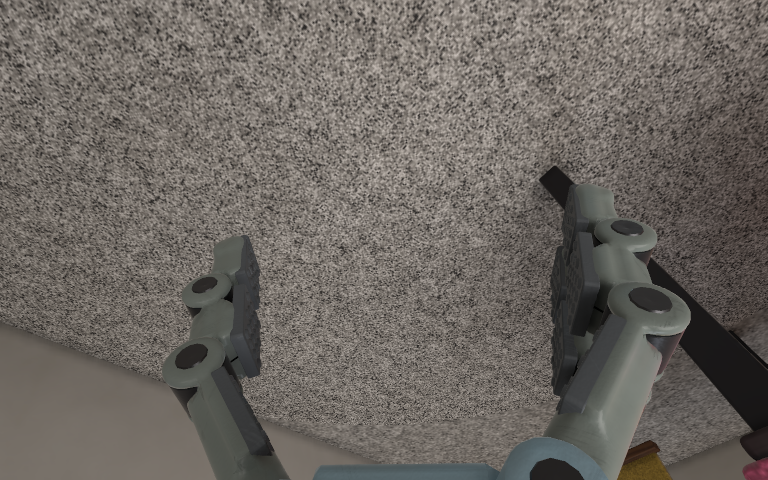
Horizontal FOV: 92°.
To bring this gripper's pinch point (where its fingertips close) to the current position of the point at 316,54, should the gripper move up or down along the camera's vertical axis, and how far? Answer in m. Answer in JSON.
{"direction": "up", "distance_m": 0.401}

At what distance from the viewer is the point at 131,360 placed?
134.1 cm

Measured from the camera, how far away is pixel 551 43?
0.79 metres

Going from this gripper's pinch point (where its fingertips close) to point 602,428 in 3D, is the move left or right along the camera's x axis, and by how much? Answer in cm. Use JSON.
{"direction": "right", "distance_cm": 2.9}

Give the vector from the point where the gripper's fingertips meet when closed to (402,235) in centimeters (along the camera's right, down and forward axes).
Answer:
(4.6, -1.5, 91.1)

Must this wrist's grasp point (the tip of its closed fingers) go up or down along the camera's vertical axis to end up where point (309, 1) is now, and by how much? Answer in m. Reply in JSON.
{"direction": "up", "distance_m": 0.480}

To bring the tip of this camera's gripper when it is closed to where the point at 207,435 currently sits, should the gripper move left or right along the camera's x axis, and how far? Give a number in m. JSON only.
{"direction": "left", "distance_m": 0.046}

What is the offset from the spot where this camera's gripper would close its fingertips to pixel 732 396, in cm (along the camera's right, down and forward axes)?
(40.9, 18.5, 29.5)

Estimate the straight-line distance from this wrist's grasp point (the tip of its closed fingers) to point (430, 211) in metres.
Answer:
0.88

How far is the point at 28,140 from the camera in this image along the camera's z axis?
88.7 cm

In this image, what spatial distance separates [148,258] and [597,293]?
124.8 centimetres

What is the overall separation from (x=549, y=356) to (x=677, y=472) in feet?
3.87

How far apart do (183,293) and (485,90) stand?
85.9 centimetres

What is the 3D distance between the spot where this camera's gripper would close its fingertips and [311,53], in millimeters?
779

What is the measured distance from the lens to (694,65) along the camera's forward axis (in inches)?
32.20

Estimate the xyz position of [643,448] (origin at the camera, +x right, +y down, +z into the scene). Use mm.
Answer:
(1066, 856, 1516)

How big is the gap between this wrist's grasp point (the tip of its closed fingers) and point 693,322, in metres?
0.57

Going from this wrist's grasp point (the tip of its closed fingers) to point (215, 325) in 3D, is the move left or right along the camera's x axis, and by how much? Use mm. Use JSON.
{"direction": "left", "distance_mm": 55}

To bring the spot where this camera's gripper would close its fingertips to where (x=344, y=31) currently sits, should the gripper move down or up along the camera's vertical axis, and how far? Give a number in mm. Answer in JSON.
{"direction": "up", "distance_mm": 437}

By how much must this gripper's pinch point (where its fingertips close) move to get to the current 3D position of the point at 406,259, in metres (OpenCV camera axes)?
(0.060, 0.056, 0.960)
